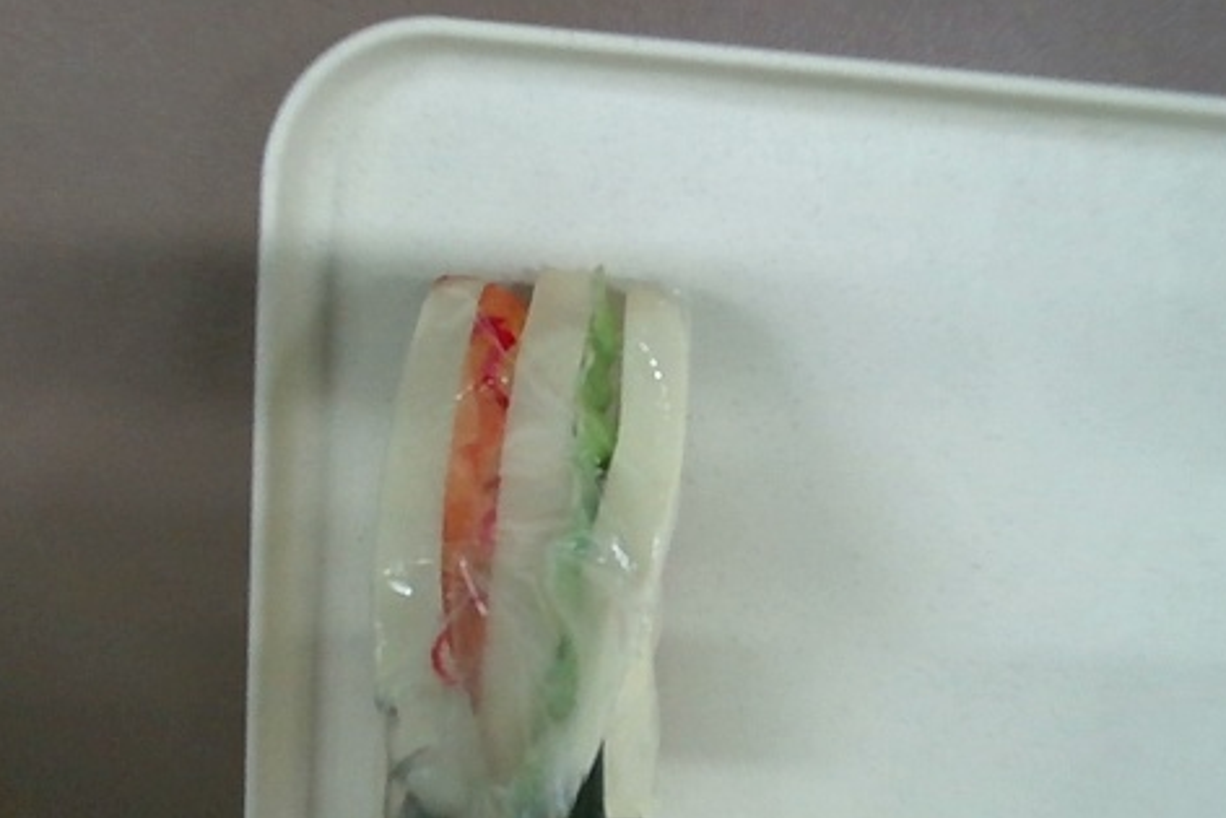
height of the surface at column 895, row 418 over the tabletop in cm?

Roughly 0.0 cm.

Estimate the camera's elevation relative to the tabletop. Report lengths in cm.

Roughly 22.0 cm.

